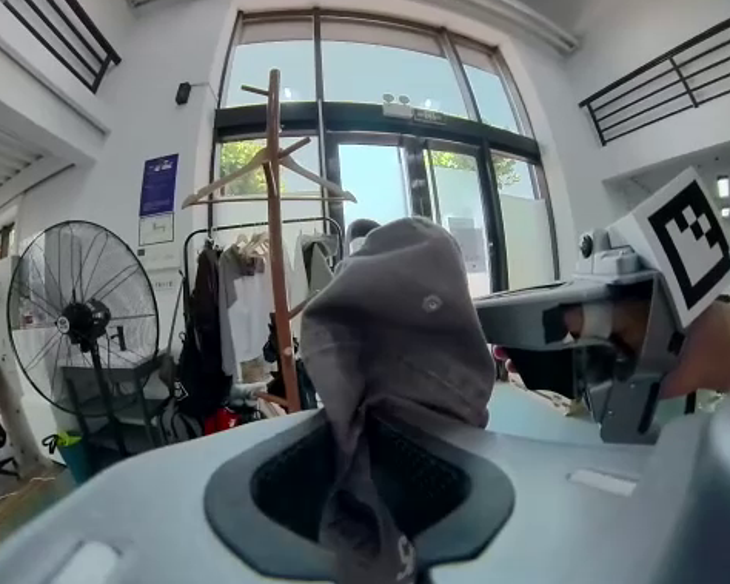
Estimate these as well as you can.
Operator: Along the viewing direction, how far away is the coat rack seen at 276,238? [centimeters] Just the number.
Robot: 48.9
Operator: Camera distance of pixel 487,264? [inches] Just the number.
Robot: 84.9
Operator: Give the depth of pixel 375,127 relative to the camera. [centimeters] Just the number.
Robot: 186.5
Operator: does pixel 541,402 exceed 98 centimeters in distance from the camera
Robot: Yes.
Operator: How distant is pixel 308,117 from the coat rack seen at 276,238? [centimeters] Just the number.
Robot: 185.9
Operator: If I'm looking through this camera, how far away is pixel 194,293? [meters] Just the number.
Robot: 1.069
